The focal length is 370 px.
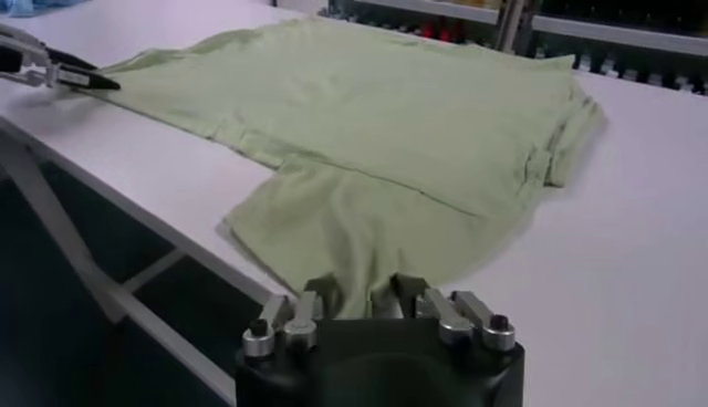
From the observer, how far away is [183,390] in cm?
90.3

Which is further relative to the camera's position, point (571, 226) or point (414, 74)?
point (414, 74)

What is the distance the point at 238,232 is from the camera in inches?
10.86

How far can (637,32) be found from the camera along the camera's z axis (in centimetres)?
103.3

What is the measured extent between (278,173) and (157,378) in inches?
33.94

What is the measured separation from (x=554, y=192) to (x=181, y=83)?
1.517ft

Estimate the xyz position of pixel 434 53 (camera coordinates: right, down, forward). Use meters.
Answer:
(0.122, -0.247, 0.585)

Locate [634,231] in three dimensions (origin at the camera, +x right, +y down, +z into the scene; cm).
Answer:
(22.0, 1.9, 28.9)

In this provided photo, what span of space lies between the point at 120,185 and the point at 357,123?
23.9cm

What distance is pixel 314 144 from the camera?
14.69 inches

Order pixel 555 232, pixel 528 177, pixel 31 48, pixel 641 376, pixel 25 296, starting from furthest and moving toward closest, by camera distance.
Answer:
pixel 25 296 → pixel 31 48 → pixel 528 177 → pixel 555 232 → pixel 641 376

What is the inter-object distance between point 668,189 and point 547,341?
225 millimetres

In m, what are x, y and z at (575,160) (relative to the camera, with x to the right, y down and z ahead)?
(0.216, -0.047, 0.362)

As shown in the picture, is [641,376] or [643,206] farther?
[643,206]

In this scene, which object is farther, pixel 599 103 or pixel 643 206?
pixel 599 103

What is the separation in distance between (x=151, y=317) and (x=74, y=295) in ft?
0.990

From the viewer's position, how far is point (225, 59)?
1.812 ft

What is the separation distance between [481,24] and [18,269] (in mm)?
1834

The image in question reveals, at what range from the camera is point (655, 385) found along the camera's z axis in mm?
199

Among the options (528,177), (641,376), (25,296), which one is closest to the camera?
(641,376)

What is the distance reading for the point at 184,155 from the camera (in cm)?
35.6

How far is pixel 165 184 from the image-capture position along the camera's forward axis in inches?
12.69

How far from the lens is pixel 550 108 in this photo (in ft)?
1.465
